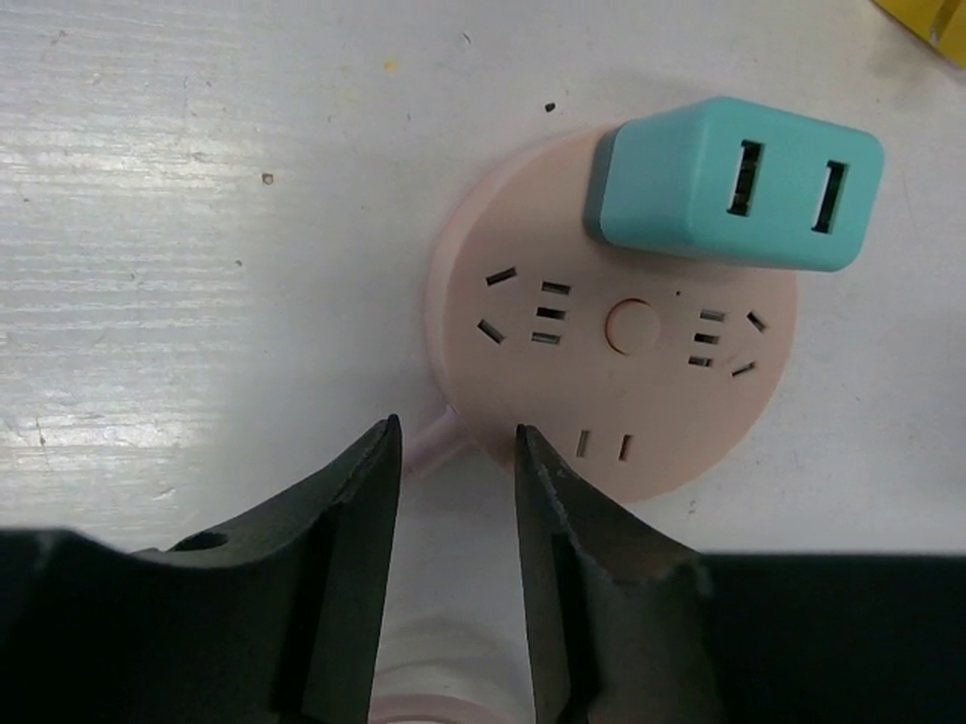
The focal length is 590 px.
- To make 'the teal plug is ___ the camera than the round pink socket' false, which would you put in the blank, farther from or closer to?
- farther from
- A list sorted from nearest to farthest from the camera puts the teal plug before the round pink socket. Is that order wrong or correct?
- correct
- If this photo were flipped upside down, would the round pink socket appear below the teal plug?
- no
- If one sentence says the teal plug is not left of centre and another says the teal plug is not right of centre, which sentence is wrong, the second or the first?
- the second
